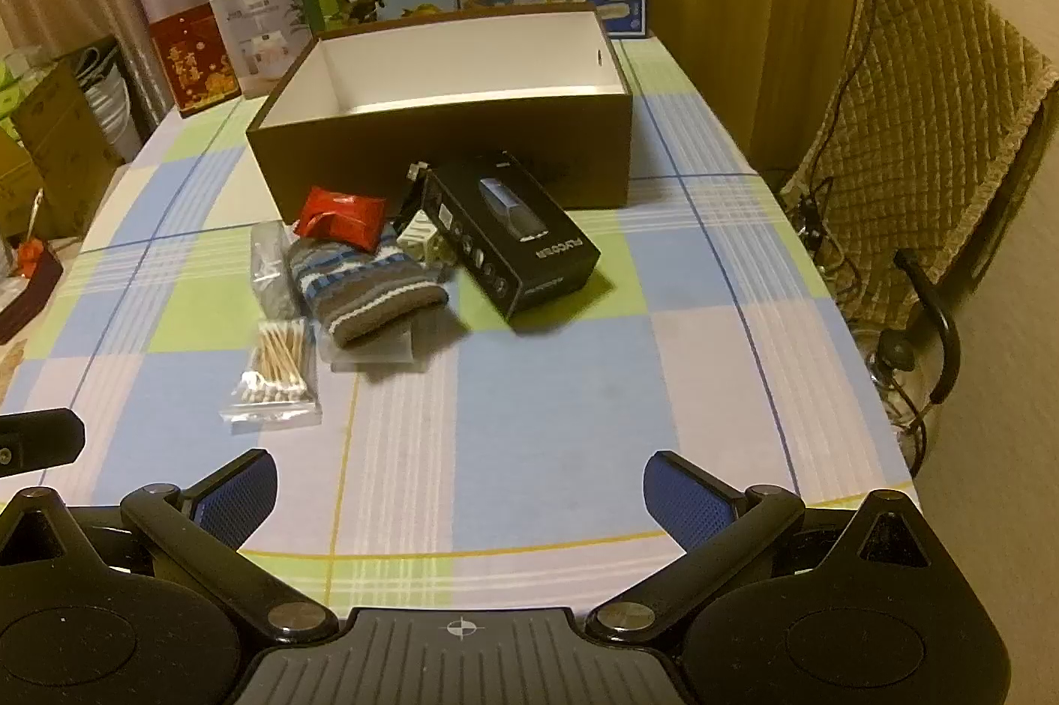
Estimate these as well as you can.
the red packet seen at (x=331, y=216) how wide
3.8 cm.
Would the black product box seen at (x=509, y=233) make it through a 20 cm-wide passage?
Yes.
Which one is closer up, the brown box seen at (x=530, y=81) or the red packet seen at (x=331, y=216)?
The red packet.
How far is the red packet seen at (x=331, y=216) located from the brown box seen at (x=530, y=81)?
36.5 cm.
